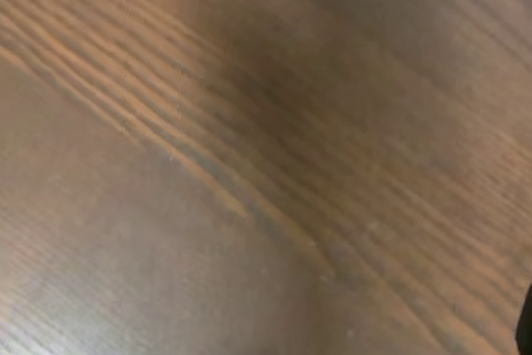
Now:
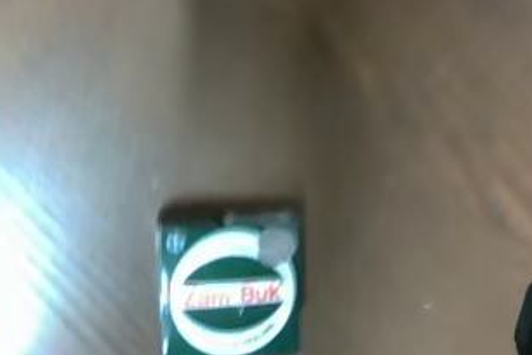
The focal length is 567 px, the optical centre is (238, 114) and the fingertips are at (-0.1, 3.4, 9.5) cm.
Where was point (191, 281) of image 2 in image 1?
out of view
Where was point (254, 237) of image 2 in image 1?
out of view
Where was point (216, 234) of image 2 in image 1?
out of view
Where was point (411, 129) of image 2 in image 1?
[357, 283]
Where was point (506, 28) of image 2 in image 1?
[421, 178]
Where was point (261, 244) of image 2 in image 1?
out of view
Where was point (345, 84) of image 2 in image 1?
[293, 257]
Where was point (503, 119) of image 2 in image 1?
[435, 255]
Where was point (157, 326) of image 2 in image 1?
out of view
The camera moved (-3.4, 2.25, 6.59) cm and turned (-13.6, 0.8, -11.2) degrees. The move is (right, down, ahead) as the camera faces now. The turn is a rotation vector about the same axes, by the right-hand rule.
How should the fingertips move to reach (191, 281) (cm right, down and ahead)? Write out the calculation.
Match in image 1: out of view, so can't triangulate
Depth by eye ≈ 24.7 cm
Right of the camera = (x - centre x) × depth / focal length = (191 - 238) × 24.7 / 567 = -2.0 cm
Down from the camera = (y - centre y) × depth / focal length = (281 - 114) × 24.7 / 567 = 7.3 cm
From the fingertips = (right, down, depth) - fingertips = (-2.0, 7.3, 24.7) - (-0.1, 3.4, 9.5) = (-1.9, 3.9, 15.2) cm
If I closed now, would that point be between the fingertips? no
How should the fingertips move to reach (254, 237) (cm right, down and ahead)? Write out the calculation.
Match in image 1: out of view, so can't triangulate
Depth by eye ≈ 25.3 cm
Right of the camera = (x - centre x) × depth / focal length = (254 - 238) × 25.3 / 567 = 0.7 cm
Down from the camera = (y - centre y) × depth / focal length = (237 - 114) × 25.3 / 567 = 5.5 cm
From the fingertips = (right, down, depth) - fingertips = (0.7, 5.5, 25.3) - (-0.1, 3.4, 9.5) = (0.8, 2.1, 15.8) cm
If I closed now, would that point be between the fingertips? no
